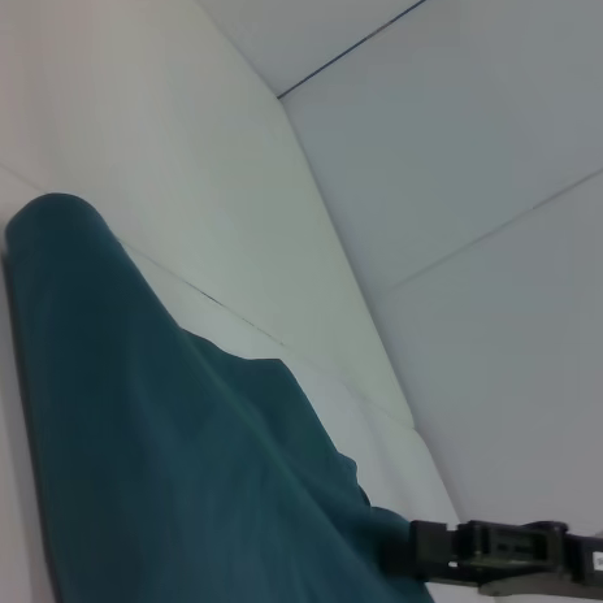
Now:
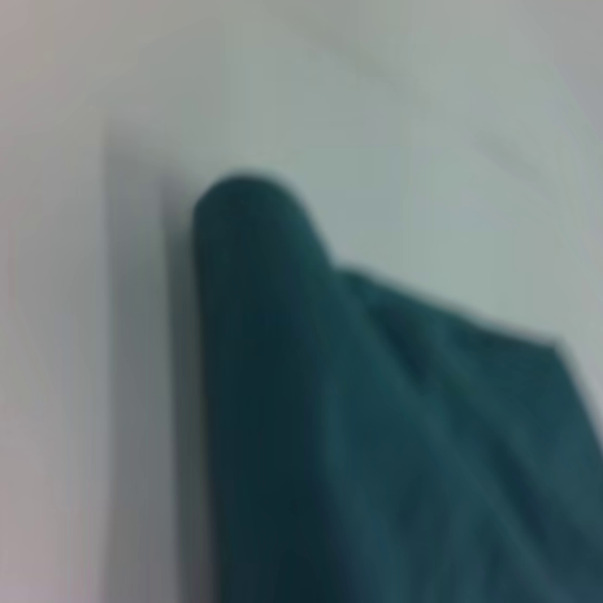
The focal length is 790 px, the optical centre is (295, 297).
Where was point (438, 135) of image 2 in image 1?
[153, 273]
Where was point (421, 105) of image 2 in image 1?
[135, 245]
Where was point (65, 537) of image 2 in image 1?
out of view
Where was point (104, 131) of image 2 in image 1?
out of view
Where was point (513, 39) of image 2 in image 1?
[217, 198]
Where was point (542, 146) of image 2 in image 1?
[248, 290]
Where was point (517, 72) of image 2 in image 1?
[222, 225]
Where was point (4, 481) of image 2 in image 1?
out of view
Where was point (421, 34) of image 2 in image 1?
[132, 184]
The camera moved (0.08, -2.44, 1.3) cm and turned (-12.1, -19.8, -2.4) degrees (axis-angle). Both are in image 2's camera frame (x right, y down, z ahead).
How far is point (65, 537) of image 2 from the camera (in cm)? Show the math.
Same point in image 1: out of view, so can't triangulate
Depth ≈ 22.0 cm
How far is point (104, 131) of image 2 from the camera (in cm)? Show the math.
Same point in image 1: out of view, so can't triangulate
Depth ≈ 28.0 cm
